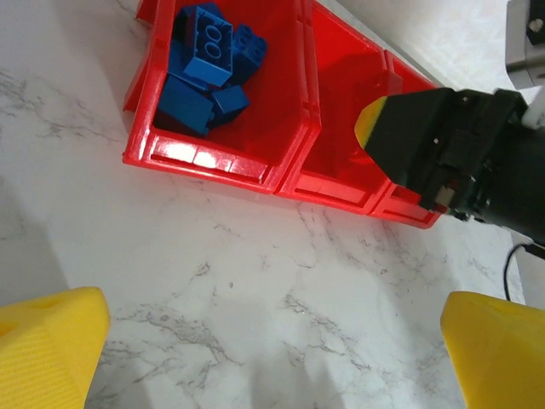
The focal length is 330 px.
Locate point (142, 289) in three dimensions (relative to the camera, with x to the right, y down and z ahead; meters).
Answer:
(-0.088, 0.059, 0.226)

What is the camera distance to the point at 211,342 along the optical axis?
244mm

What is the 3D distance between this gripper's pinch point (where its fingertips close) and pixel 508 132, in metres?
0.15

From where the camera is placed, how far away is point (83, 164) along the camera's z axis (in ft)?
0.74

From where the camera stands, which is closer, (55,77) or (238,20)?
(55,77)

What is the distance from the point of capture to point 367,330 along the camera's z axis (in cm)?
34.2

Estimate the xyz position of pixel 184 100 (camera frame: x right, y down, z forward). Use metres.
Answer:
(-0.064, -0.075, 0.245)

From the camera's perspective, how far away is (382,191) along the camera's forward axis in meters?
0.33

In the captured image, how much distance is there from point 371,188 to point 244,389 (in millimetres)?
214

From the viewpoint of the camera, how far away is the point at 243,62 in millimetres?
293

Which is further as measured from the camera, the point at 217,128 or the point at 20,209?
the point at 217,128

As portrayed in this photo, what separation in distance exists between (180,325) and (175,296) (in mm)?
20

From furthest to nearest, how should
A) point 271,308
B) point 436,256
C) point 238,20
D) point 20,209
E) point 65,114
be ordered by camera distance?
1. point 436,256
2. point 238,20
3. point 271,308
4. point 65,114
5. point 20,209

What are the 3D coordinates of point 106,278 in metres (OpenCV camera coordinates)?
(-0.107, 0.049, 0.215)

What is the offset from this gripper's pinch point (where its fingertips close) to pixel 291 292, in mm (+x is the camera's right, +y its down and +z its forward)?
(17, 51, 204)

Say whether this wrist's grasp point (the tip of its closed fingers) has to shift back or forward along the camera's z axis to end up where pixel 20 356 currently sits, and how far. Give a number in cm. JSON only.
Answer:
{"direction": "back", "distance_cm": 3.4}

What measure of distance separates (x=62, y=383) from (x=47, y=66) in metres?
0.23

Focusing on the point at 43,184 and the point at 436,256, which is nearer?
the point at 43,184

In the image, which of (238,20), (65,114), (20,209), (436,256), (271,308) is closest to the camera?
(20,209)

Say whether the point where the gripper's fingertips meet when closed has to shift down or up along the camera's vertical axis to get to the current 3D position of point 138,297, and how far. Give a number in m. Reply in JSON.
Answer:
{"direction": "down", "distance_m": 0.034}

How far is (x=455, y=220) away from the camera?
0.53m

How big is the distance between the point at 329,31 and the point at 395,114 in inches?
6.73

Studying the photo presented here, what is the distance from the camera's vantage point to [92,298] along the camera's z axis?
86 mm

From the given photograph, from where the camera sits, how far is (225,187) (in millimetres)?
288

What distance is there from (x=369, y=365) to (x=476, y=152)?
0.25 m

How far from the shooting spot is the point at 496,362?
77 mm

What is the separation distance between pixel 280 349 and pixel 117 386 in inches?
4.97
